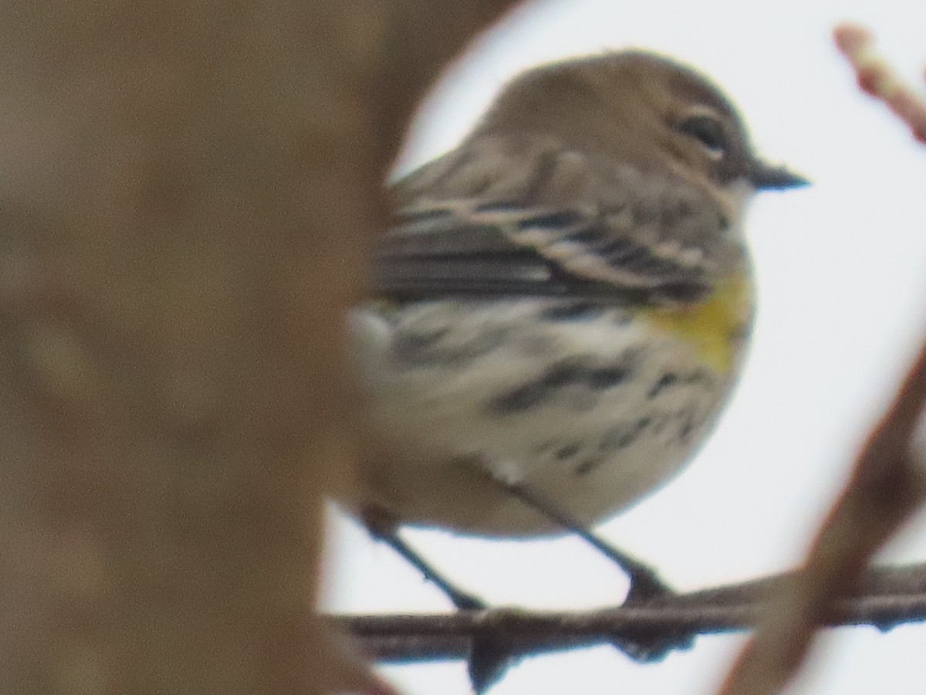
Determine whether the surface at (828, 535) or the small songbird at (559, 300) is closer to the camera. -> the surface at (828, 535)
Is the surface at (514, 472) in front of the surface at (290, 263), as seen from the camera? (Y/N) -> N
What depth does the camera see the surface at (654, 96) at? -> 17.2 inches
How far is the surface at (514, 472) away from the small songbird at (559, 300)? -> 1.1 inches
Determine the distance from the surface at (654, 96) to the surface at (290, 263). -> 10.1 inches
